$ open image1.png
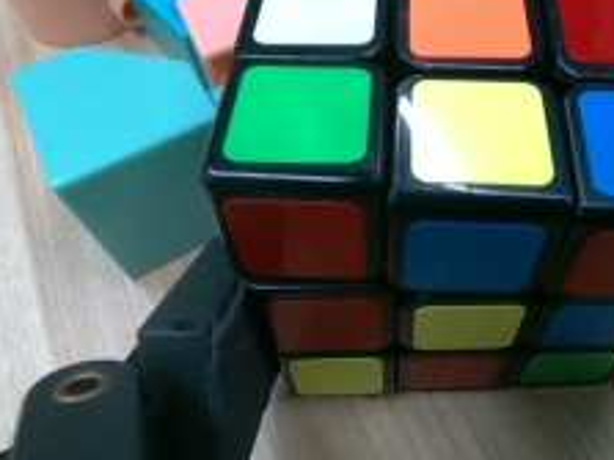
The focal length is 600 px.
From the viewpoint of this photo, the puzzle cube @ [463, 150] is 0.058 m away.
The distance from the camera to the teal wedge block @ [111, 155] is 0.103 m.
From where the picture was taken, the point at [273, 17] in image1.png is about 0.071 m away.
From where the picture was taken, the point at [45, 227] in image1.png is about 0.139 m away.
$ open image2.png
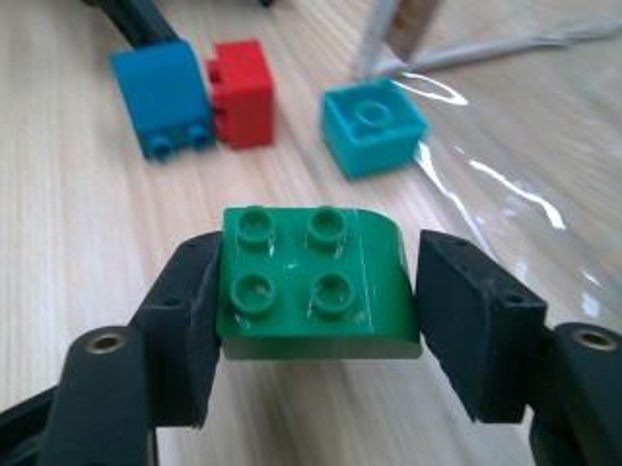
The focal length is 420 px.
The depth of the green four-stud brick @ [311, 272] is 0.090 m.
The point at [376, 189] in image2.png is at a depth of 0.173 m.
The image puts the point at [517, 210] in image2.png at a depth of 0.173 m.
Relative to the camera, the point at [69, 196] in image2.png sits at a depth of 0.160 m.
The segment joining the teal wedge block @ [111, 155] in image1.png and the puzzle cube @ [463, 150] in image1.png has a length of 0.065 m.
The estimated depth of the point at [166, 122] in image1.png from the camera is 0.105 m.
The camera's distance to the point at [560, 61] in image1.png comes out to 0.063 m.
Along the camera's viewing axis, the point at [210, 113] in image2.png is 0.169 m out.
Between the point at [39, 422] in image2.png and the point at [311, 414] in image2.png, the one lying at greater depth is the point at [311, 414] in image2.png.
